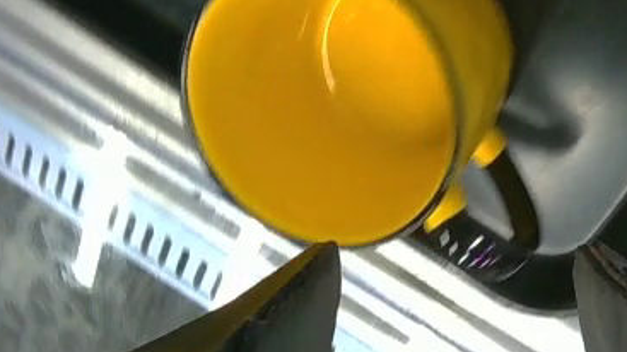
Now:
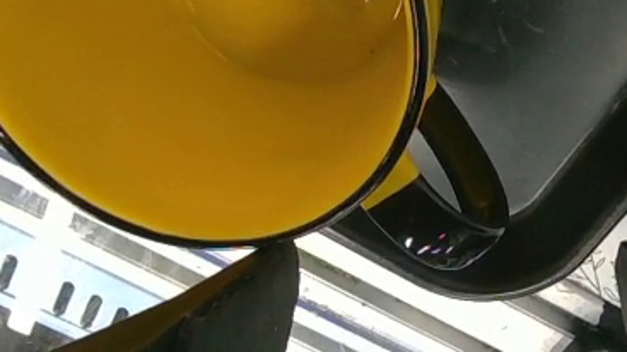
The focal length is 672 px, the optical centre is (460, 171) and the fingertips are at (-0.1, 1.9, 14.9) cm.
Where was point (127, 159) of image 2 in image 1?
[285, 190]
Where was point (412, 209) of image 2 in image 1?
[465, 230]
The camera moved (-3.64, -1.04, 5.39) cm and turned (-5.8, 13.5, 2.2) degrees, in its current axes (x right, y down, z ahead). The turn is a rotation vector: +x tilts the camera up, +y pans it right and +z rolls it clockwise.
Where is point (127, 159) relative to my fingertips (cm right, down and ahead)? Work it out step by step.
Same point in image 1: (285, 190)
Lens distortion: small, but the parallax is too slight for a reliable depth
Estimated depth: about 15.2 cm
Right of the camera = (x - centre x) * depth / focal length = (127 - 460) * 15.2 / 672 = -7.5 cm
Down from the camera = (y - centre y) * depth / focal length = (159 - 171) * 15.2 / 672 = -0.3 cm
Offset = (right, down, depth) - fingertips = (-7.5, -0.3, 15.2) - (-0.1, 1.9, 14.9) = (-7.4, -2.2, 0.3) cm
Would the fingertips close on that exact spot? no
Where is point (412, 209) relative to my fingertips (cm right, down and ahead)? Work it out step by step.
Same point in image 1: (465, 230)
Lens distortion: small
Corrected for the turn = (465, 230) rotated by (5.8, -13.5, -2.2) degrees = (305, 165)
Disparity in x = 305 - 412 = -107 px
Pixels from centre = 305 - 460 = -155 px
Depth = (focal length * move right - pixels from centre * move ahead) / disparity = (672 * (-3.64) - (-155) * 5.39) / (-107) = (-2446.08 - (-835.45)) / (-107) = -1610.63 / (-107) = 15.1 cm
Right of the camera = (x - centre x) * depth / focal length = (412 - 460) * 15.1 / 672 = -1.1 cm
Down from the camera = (y - centre y) * depth / focal length = (209 - 171) * 15.1 / 672 = 0.9 cm
Offset = (right, down, depth) - fingertips = (-1.1, 0.9, 15.1) - (-0.1, 1.9, 14.9) = (-1.0, -1.0, 0.2) cm
Would the fingertips close on that exact spot? maybe
